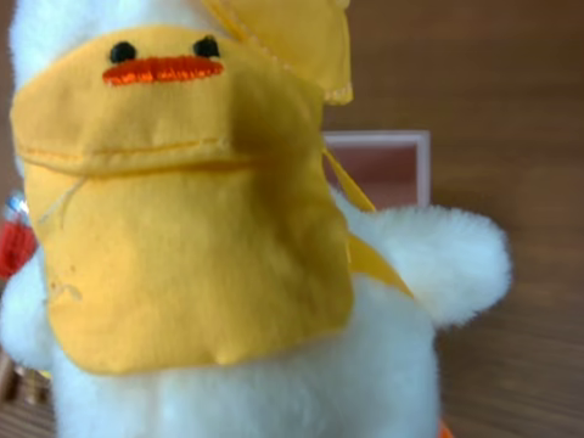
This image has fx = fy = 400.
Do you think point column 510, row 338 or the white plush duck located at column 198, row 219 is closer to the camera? The white plush duck located at column 198, row 219
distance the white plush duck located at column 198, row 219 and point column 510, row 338 29.3cm
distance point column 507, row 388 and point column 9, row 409 43.1cm
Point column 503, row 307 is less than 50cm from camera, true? Yes
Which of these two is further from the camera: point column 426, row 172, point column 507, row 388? Point column 507, row 388
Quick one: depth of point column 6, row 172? 41.2cm
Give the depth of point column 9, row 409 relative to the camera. 35.5cm
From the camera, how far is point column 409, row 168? 26.5cm
